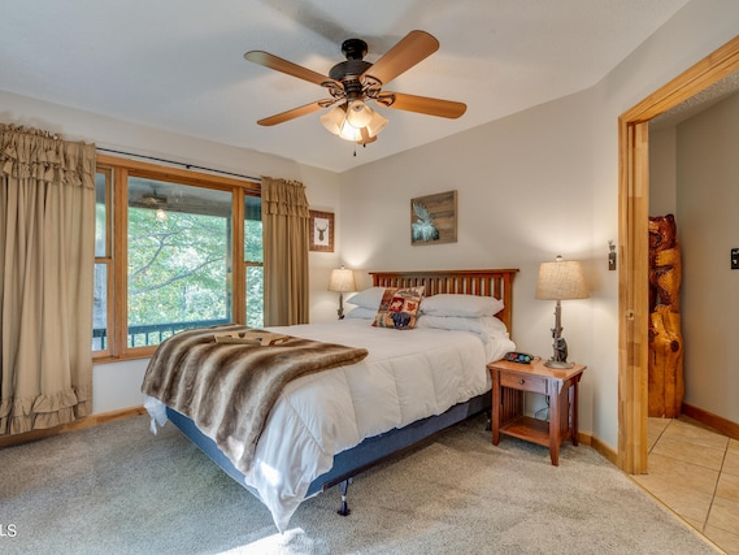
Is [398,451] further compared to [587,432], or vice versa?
[587,432]

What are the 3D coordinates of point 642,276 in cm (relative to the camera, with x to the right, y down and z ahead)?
(174, -1, 236)

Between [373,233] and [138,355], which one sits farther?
[373,233]

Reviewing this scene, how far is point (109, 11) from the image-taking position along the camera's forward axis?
1.92m

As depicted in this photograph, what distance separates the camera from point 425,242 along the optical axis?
3.96 m

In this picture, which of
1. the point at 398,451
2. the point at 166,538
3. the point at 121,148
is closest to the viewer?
the point at 166,538

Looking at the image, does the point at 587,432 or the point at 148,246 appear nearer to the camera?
the point at 587,432

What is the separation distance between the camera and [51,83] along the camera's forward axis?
8.67 ft

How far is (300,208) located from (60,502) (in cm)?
328

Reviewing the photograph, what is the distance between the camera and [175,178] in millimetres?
3631

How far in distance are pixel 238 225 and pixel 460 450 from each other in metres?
3.08

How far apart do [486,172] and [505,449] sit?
236cm

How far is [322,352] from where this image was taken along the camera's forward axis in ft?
6.57

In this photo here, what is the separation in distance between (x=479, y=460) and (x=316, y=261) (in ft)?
9.95

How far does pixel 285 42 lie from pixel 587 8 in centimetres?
165

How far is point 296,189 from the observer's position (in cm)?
437

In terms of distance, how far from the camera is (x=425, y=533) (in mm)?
1762

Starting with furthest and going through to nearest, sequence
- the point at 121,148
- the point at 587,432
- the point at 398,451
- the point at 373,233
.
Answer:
the point at 373,233, the point at 121,148, the point at 587,432, the point at 398,451

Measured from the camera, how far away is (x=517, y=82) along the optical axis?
2685 millimetres

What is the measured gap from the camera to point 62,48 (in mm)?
2235

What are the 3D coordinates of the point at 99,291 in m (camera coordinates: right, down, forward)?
(-2.39, 0.13, 3.22)

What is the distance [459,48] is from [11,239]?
3404 millimetres

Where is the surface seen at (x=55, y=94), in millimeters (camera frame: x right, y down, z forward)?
(-2423, -1412, 2799)
